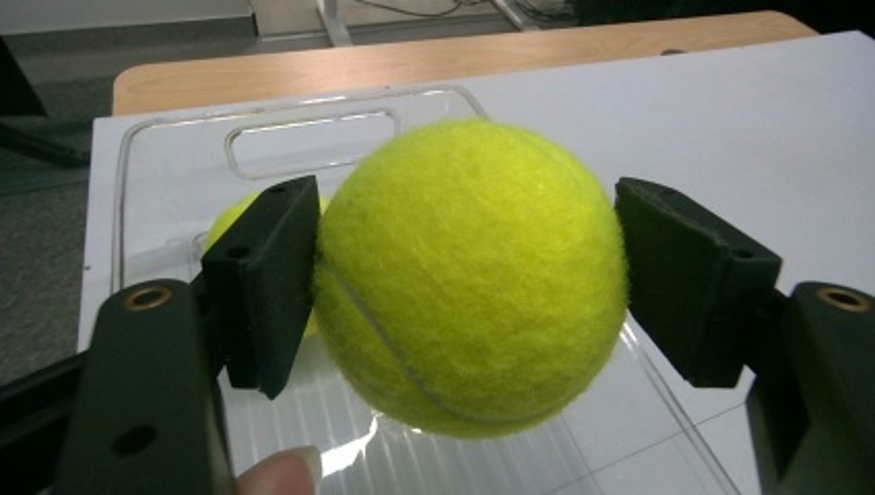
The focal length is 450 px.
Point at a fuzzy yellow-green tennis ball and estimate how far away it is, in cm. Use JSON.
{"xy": [469, 277], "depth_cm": 8.1}
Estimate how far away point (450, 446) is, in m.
0.18
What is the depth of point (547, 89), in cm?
38.1
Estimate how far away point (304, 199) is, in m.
0.10
